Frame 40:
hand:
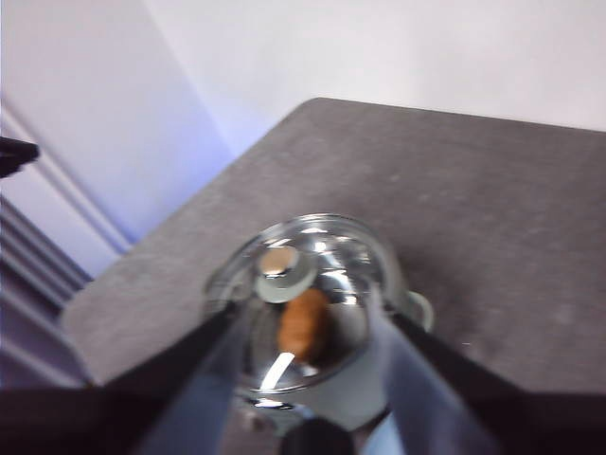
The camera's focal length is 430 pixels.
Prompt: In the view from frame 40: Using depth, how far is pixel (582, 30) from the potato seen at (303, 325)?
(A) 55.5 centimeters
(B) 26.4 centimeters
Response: (A) 55.5 centimeters

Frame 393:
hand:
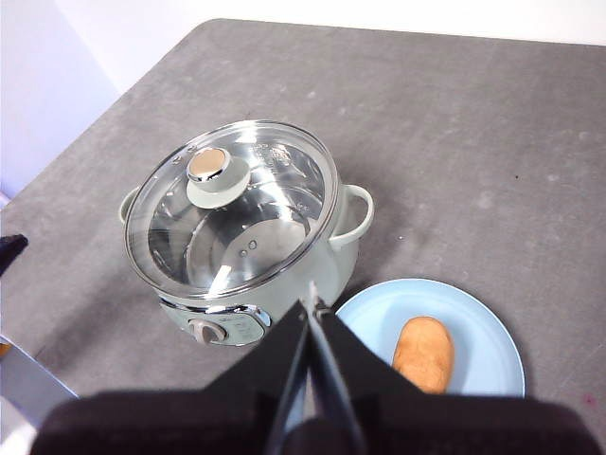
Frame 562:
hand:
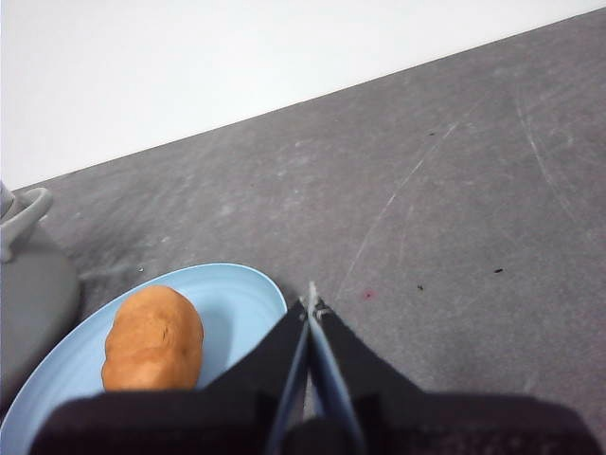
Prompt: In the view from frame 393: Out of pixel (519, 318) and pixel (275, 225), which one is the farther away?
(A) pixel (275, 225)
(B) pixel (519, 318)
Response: (A) pixel (275, 225)

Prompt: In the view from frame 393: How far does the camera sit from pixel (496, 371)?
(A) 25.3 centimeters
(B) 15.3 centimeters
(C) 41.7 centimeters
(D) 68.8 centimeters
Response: (C) 41.7 centimeters

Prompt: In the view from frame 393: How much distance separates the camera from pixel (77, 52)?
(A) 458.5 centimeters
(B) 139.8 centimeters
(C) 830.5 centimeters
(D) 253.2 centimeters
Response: (B) 139.8 centimeters

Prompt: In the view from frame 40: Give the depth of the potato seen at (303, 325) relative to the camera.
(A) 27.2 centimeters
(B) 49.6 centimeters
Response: (B) 49.6 centimeters

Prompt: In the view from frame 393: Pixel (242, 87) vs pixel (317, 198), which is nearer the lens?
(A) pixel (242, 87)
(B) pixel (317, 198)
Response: (B) pixel (317, 198)

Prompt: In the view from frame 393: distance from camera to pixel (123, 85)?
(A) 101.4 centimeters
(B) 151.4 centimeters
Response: (B) 151.4 centimeters

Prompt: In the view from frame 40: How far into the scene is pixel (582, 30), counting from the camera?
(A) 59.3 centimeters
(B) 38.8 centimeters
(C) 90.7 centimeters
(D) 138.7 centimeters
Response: (A) 59.3 centimeters

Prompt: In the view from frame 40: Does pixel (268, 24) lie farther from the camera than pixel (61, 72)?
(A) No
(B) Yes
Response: (A) No

